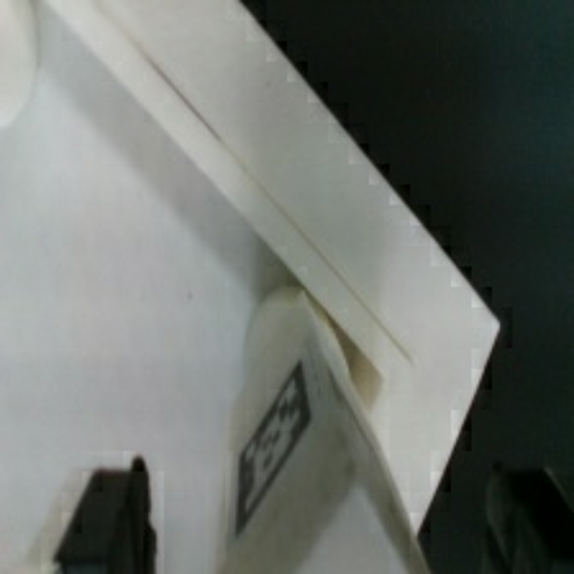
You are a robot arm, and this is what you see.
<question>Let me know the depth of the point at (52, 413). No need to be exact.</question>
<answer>about 0.14m</answer>
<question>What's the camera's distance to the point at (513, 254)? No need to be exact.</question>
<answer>about 0.15m</answer>
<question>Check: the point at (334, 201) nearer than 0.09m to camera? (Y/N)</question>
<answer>N</answer>
